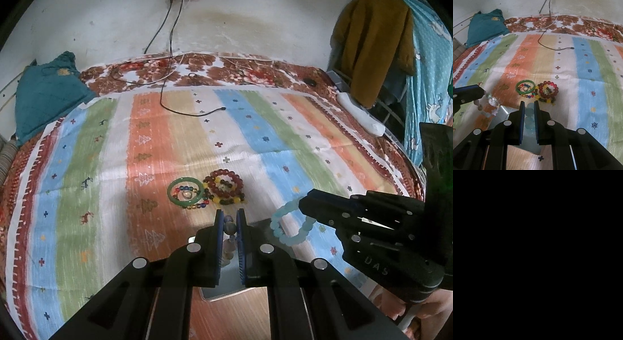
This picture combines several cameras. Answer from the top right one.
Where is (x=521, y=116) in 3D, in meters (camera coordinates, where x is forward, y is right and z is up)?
(0.090, -0.016, -0.030)

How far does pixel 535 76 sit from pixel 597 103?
26.2 centimetres

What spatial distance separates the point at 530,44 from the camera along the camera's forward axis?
1.830 feet

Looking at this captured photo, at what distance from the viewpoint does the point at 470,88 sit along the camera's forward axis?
12.1 centimetres

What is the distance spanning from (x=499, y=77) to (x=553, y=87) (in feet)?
0.77

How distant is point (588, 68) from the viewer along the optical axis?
0.40 m

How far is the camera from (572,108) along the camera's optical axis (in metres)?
0.29

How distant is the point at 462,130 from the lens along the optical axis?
247 millimetres

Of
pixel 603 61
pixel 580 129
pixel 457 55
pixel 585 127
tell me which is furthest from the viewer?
pixel 457 55

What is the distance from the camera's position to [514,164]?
0.634 ft

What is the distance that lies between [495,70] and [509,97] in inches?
7.03

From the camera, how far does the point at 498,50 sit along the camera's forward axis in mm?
564

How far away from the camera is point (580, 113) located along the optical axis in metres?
0.28

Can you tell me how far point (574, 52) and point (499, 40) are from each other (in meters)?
0.53

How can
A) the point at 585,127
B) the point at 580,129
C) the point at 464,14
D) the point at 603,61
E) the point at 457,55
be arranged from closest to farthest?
the point at 580,129, the point at 585,127, the point at 603,61, the point at 457,55, the point at 464,14

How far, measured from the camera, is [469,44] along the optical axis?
0.66 meters

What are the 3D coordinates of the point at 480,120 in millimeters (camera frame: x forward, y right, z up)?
(278, -192, -122)

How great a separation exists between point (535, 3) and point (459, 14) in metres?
0.87

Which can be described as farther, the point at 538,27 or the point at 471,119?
the point at 538,27

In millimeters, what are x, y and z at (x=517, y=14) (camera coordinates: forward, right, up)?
(883, -219, 782)

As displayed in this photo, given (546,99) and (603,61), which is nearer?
(546,99)

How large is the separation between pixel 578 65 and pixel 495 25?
0.79 meters

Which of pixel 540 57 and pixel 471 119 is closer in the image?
pixel 471 119
